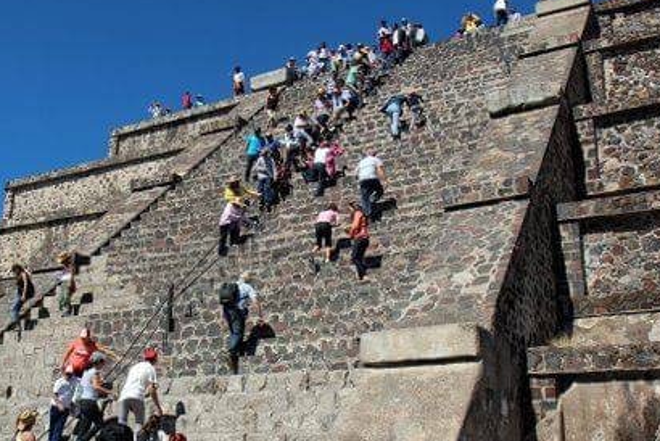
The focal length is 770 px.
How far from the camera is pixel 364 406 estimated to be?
623 cm

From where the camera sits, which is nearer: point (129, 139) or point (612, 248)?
point (612, 248)

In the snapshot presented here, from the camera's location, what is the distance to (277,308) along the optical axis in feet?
34.3

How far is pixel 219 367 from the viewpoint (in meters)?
9.96

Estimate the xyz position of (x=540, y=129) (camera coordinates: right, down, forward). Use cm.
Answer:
(273, -118, 1024)

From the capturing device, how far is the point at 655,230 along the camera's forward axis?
9517mm

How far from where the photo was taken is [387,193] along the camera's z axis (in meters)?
12.7

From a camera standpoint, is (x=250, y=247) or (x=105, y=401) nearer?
(x=105, y=401)

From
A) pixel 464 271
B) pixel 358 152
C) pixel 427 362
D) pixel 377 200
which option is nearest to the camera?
pixel 427 362

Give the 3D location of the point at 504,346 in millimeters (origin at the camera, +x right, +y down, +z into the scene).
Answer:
(1580, 1148, 6983)

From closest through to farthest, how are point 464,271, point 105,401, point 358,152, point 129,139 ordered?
point 464,271 → point 105,401 → point 358,152 → point 129,139

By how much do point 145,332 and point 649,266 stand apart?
684cm

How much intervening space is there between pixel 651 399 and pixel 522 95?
17.4 ft

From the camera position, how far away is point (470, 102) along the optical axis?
49.7 feet

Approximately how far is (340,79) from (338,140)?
3.78 meters

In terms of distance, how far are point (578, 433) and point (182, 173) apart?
1108cm

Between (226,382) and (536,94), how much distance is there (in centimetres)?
592

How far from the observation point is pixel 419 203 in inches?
469

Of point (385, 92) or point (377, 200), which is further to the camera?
point (385, 92)

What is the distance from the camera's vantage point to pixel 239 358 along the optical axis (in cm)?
989

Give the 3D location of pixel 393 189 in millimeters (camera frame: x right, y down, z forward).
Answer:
(1036, -508, 12722)

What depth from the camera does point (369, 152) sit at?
14.4 metres

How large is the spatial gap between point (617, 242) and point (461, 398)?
4.56 m
